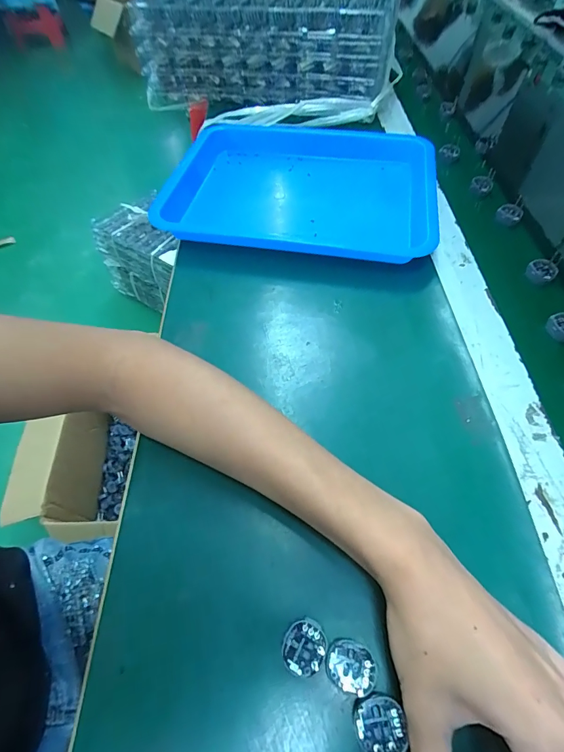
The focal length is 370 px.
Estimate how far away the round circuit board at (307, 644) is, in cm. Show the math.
Endpoints: (304, 618), (304, 677)
Actual size ≈ 3.5 cm
Apparent size = 677 - 618 = 59 px
Distance = focal length * actual size / apparent size = 370 * 3.5 / 59 = 21.9 cm
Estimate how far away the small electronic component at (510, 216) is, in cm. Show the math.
Endpoints: (495, 215), (523, 215)
Actual size ≈ 3.6 cm
Apparent size = 523 - 495 = 28 px
Distance = focal length * actual size / apparent size = 370 * 3.6 / 28 = 47.6 cm
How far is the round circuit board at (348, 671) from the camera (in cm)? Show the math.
Endpoints: (350, 639), (350, 694)
Actual size ≈ 3.2 cm
Apparent size = 694 - 639 = 55 px
Distance = focal length * actual size / apparent size = 370 * 3.2 / 55 = 21.5 cm
